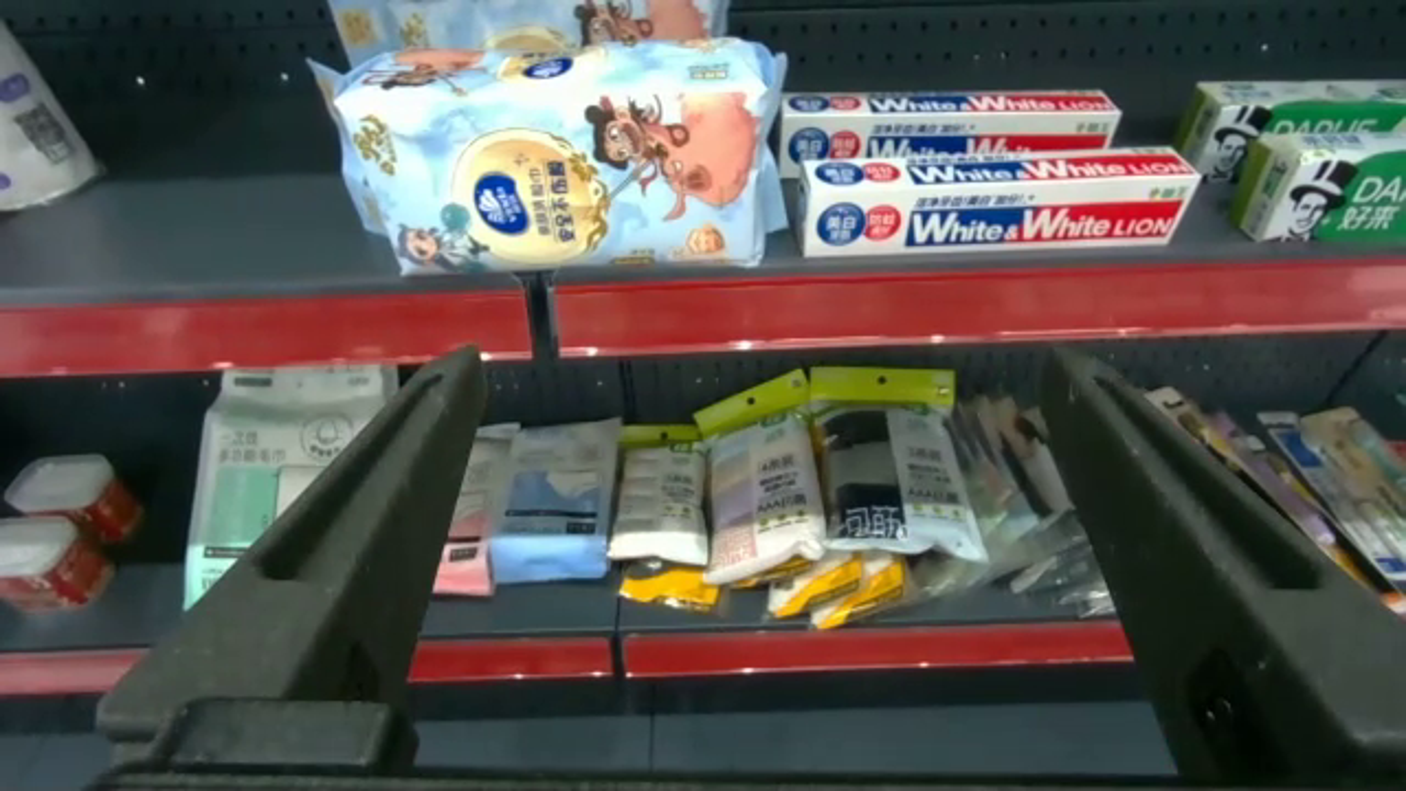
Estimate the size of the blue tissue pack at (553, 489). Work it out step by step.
Real span ~ 17.4 cm
Opposite edges: (545, 581), (560, 428)
Span in pixels = sqrt((560 - 545)**2 + (581 - 428)**2) = 154 px
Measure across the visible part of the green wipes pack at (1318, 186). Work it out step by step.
Real span ~ 5.7 cm
Opposite edges: (1318, 135), (1318, 238)
Span in pixels = 238 - 135 = 103 px
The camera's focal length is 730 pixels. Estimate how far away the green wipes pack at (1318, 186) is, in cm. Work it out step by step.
Distance = focal length * real span / span in pixels = 730 * 5.7 / 103 = 40.4 cm
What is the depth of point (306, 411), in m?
0.76
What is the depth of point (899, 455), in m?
0.72
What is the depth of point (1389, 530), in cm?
77.9
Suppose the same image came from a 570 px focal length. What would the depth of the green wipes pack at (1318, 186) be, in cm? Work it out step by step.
Distance = focal length * real span / span in pixels = 570 * 5.7 / 103 = 31.5 cm
